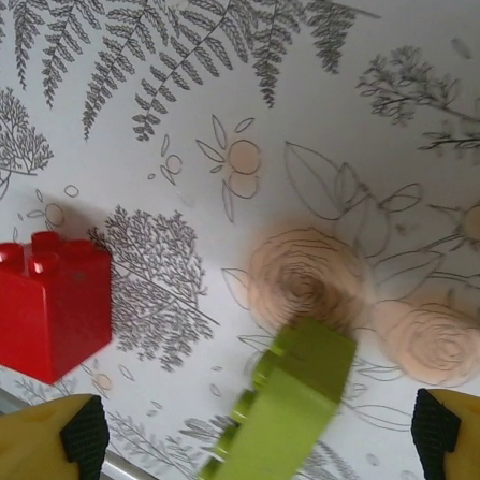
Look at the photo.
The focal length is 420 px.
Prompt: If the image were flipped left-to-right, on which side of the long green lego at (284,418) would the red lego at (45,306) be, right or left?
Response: right

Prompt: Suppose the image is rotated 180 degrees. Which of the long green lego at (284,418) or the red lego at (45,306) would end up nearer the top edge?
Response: the long green lego

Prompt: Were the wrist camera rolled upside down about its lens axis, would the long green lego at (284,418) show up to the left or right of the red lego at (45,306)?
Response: left

